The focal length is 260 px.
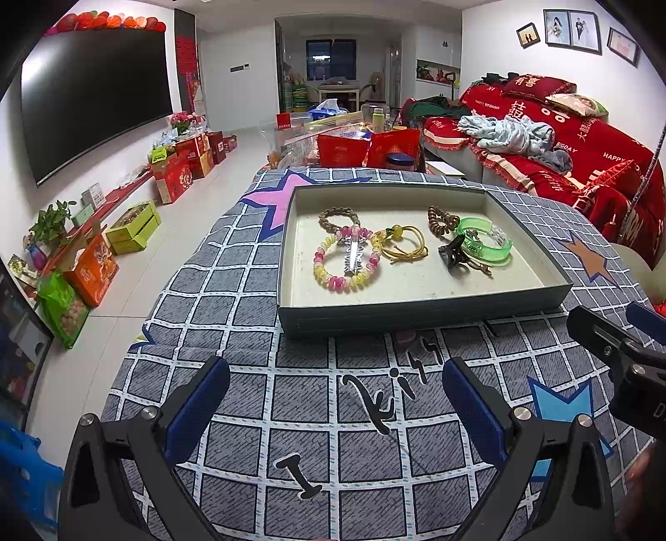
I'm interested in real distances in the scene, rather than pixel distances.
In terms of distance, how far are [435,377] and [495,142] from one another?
1582 millimetres

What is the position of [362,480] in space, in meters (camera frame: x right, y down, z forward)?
(0.015, 0.113, 0.116)

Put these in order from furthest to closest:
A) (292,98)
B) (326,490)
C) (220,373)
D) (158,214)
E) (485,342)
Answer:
(292,98)
(158,214)
(485,342)
(326,490)
(220,373)

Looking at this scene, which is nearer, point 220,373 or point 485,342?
point 220,373

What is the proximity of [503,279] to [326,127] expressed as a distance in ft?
3.25

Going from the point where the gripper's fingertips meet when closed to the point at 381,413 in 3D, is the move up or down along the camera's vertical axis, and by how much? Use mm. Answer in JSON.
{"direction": "down", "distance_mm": 47}

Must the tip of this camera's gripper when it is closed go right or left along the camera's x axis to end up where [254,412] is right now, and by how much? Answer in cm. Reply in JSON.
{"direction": "left", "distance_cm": 5.3}

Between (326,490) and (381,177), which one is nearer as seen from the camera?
(326,490)

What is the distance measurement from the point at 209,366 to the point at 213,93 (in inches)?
196.53

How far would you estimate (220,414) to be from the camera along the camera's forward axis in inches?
5.70

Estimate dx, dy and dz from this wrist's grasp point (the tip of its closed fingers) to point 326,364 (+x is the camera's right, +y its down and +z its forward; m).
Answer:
(-0.006, 0.021, 0.044)

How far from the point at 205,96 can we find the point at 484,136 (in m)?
4.41

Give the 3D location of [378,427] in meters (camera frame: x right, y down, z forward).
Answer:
(0.027, 0.089, 0.141)

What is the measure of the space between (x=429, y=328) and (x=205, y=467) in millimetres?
193

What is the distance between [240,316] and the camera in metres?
0.21

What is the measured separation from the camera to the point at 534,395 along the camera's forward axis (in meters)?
0.14

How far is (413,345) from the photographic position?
7.25 inches

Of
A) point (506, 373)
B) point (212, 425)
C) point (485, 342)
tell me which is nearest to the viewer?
point (212, 425)

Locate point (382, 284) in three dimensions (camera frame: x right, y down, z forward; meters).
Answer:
(0.042, -0.001, 0.229)

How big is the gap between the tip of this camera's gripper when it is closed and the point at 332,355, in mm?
52

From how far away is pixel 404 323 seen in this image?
0.608ft

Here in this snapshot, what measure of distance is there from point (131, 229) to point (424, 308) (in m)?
1.70

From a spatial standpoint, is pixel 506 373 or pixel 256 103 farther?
pixel 256 103

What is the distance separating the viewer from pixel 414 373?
16.7cm

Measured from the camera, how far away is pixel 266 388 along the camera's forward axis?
16.1 cm

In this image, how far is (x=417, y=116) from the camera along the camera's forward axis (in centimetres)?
211.7

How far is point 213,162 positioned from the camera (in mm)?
2284
